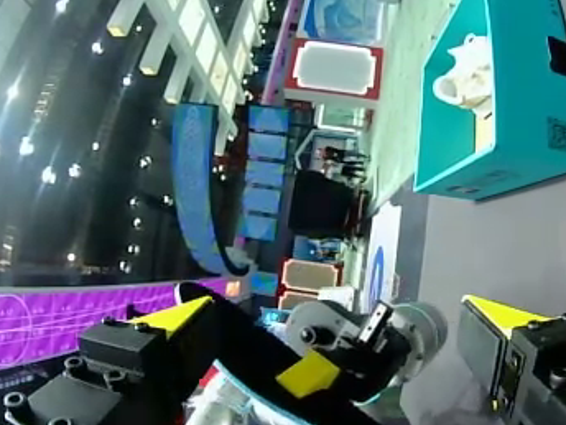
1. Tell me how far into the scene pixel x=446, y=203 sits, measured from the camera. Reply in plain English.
Estimated at 0.86 m.
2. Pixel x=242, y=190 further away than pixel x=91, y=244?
yes
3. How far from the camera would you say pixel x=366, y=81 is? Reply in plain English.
I'd say 7.17 m.
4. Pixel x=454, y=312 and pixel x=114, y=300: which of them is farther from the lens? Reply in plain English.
I think pixel x=114, y=300.
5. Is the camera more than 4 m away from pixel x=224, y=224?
yes
